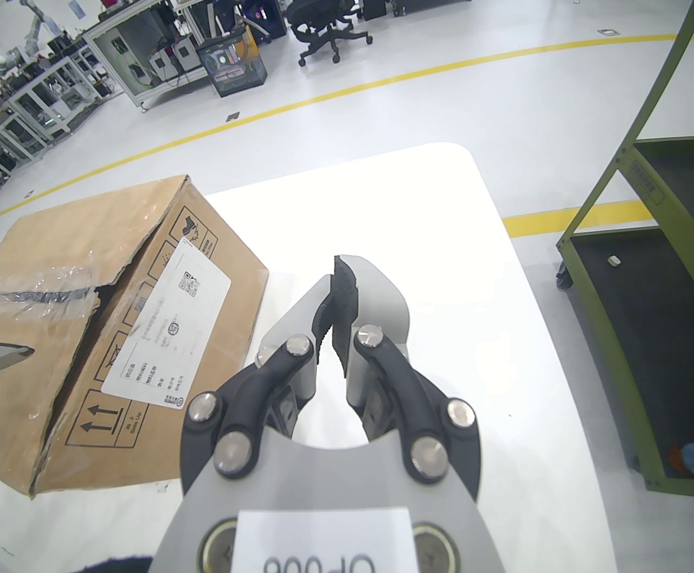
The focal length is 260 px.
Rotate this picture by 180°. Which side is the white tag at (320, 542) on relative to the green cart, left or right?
Right

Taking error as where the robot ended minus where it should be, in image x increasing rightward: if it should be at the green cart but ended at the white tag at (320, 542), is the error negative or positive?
Negative

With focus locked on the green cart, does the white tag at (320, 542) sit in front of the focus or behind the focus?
In front of the focus

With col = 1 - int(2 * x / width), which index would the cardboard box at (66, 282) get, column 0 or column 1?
Column 1

